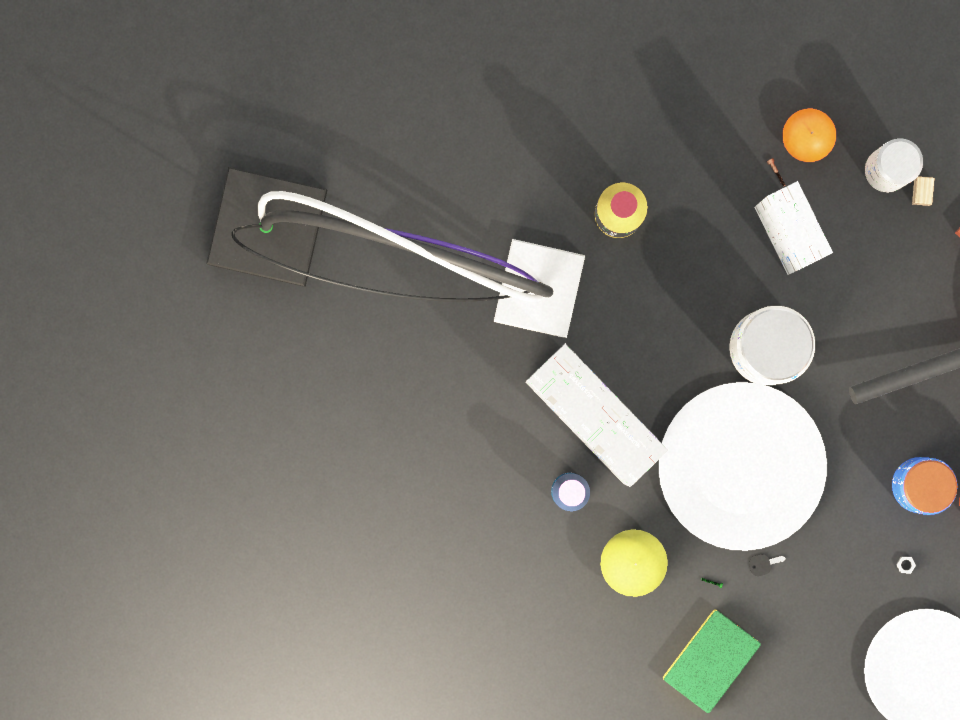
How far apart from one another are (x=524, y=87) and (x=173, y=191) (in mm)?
435

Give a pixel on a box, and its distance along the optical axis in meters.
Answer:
(596, 416), 3.736 meters

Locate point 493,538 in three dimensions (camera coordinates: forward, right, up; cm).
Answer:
(394.2, 1.6, -21.2)

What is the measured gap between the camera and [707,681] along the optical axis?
3.91 meters

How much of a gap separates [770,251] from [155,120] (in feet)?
2.45

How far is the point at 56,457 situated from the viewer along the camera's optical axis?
3947 mm

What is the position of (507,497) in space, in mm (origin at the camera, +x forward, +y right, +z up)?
(3943, 33, -163)

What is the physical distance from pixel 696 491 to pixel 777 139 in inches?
16.89

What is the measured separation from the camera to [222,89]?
155.70 inches

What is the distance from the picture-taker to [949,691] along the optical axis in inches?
154.80

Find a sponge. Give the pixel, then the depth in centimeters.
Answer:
[711,661], 391.2 centimeters

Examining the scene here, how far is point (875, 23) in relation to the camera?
155.62 inches

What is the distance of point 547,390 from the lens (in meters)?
3.74

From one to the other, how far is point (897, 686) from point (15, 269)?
1.16 meters

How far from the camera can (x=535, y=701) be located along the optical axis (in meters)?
3.94

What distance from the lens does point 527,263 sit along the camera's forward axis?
3917 millimetres
